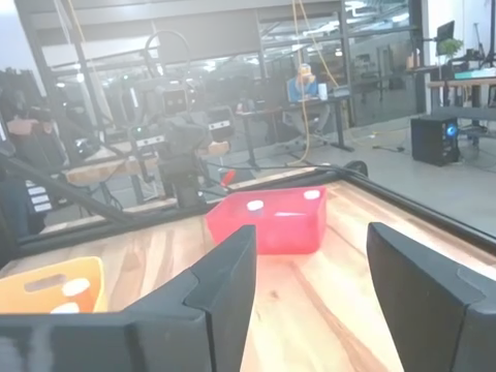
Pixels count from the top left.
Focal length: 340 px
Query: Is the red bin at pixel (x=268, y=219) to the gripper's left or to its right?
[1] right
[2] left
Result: 2
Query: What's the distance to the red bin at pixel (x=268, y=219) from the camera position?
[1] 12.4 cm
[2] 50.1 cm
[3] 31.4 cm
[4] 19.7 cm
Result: 2
